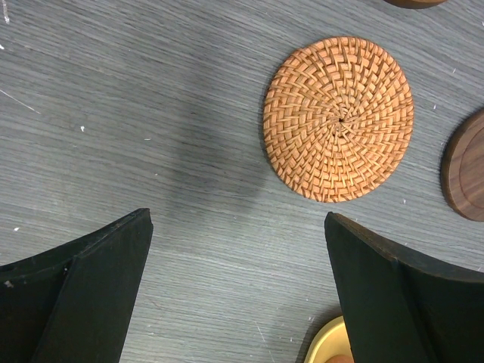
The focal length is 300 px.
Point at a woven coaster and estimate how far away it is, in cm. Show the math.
Pixel: (338, 110)
Edge pixels: (338, 38), (338, 201)
Apparent span = 201 - 38 = 163 px
True span ≈ 10.5 cm
Distance from the camera = focal length * true span / apparent span = 300 * 10.5 / 163 = 19.3 cm
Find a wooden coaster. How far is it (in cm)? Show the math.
Pixel: (463, 162)
Edge pixels: (462, 124), (462, 215)
Apparent span = 215 - 124 = 91 px
True span ≈ 6.9 cm
Distance from the camera = focal length * true span / apparent span = 300 * 6.9 / 91 = 22.7 cm
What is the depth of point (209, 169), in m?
0.19
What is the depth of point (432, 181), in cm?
22.2
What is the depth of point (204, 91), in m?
0.18
